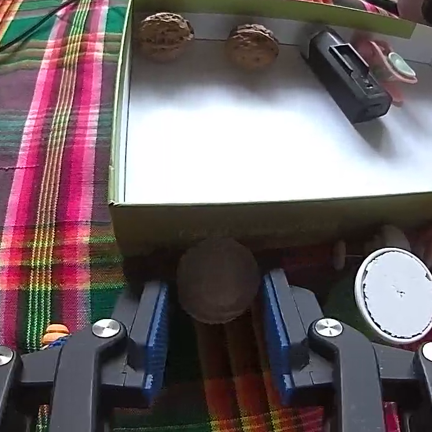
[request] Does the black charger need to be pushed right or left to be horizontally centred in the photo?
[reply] Left.
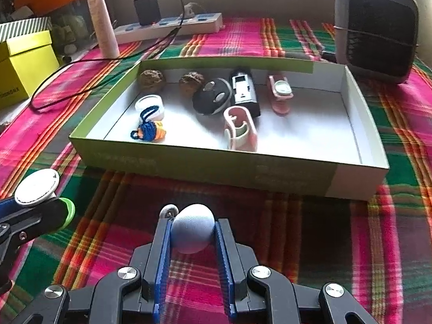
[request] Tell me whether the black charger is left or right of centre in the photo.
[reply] Left.
